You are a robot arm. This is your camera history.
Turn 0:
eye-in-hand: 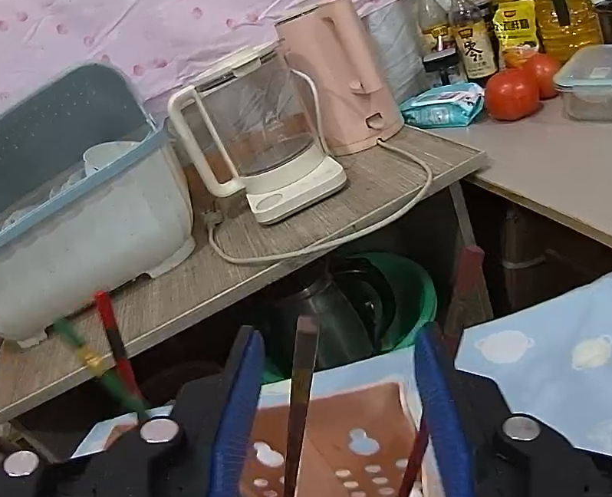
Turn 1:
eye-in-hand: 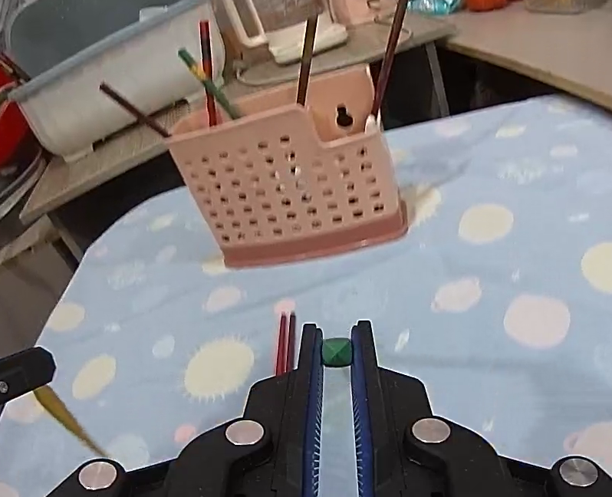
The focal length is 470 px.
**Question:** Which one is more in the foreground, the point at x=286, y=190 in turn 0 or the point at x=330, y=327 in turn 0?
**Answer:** the point at x=286, y=190 in turn 0

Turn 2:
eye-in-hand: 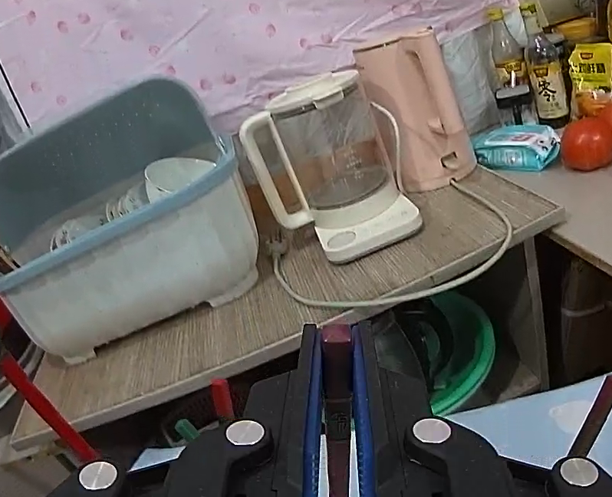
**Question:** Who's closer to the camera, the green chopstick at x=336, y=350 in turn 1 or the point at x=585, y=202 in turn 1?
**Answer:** the green chopstick at x=336, y=350 in turn 1

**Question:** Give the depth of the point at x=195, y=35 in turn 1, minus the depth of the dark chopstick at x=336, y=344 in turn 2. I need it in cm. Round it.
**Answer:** 61 centimeters

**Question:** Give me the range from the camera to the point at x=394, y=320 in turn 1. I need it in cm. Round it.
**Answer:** 35 centimeters

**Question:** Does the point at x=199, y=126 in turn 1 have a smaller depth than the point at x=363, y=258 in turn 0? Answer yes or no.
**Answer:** yes

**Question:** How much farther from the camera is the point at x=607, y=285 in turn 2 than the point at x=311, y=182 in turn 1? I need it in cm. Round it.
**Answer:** 27 centimeters

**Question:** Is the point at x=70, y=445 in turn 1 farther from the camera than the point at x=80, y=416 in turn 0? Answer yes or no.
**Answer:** no

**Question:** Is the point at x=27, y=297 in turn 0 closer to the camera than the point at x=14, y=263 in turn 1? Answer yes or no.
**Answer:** yes

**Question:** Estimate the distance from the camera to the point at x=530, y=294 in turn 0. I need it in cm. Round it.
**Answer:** 79 centimeters

